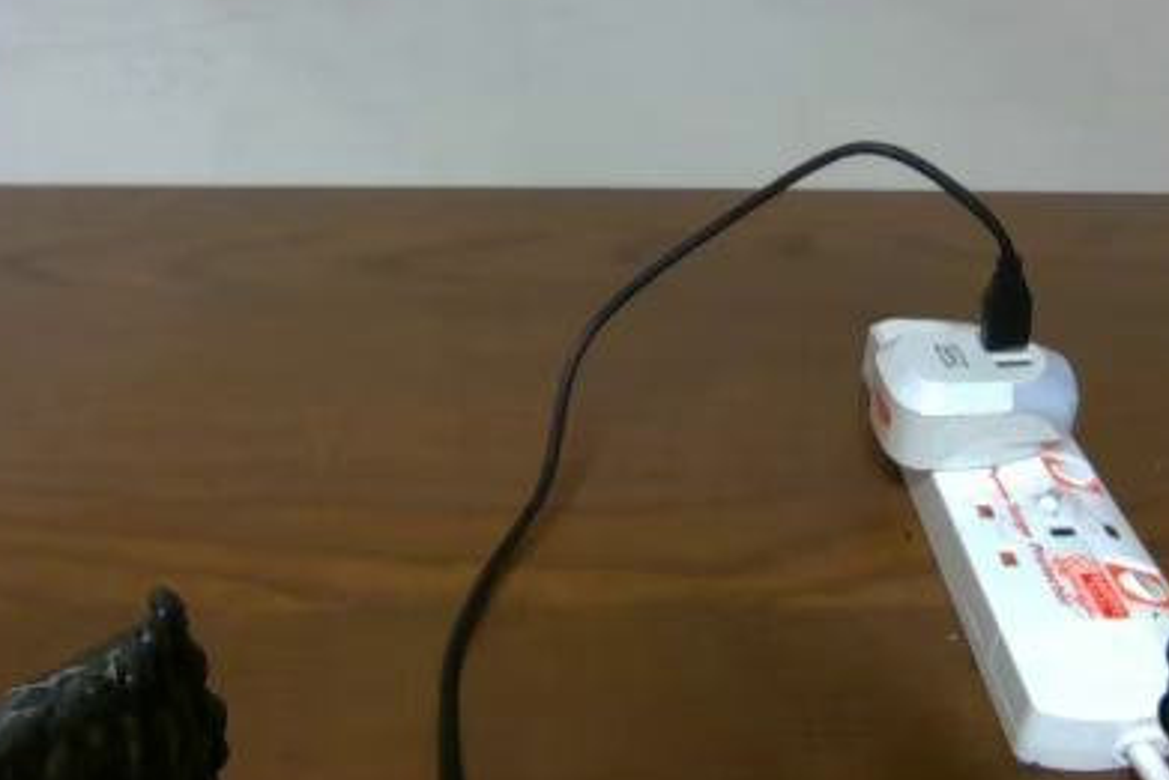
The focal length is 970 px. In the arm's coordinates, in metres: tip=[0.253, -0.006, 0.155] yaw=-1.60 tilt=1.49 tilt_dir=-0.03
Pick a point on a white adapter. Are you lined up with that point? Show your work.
White adapter: at (967, 387)
Where the gripper would land if lowered vertically: below the picture
Gap right in the picture ≈ 0.101 m
Gap up in the picture ≈ 0.216 m
Picture right, in the arm's axes = (cos(yaw), sin(yaw)) = (cos(-1.60), sin(-1.60)) = (-0.029, -1.000)
Picture up, in the arm's axes = (-sin(yaw), cos(yaw)) = (1.000, -0.029)
Move = gap right × picture right + gap up × picture up = 0.101 × (-0.029, -1.000) + 0.216 × (1.000, -0.029) = (0.213, -0.107) m
Target = tip + move = (0.253, -0.006) + (0.213, -0.107) = (0.466, -0.113) m
Distance to move = √(0.213² + (-0.107)²) = 0.238 m
Lined up (within 0.02 m)? 0.238 ≥ 0.02, so no
